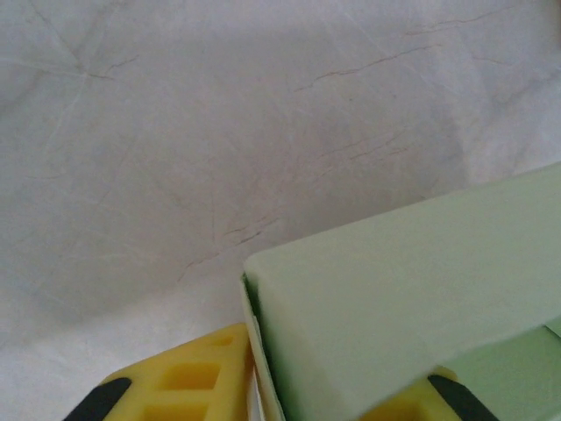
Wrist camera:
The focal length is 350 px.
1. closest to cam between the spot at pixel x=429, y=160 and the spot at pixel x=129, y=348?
Should be the spot at pixel x=129, y=348.
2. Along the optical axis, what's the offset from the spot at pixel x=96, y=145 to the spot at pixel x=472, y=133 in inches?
Roughly 2.4 in.
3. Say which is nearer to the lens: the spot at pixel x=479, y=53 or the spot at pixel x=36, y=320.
The spot at pixel x=36, y=320, I think.
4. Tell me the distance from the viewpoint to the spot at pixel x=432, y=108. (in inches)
Depth: 5.8 in.
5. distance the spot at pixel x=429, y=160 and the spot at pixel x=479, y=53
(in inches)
Roughly 2.2 in in a straight line.
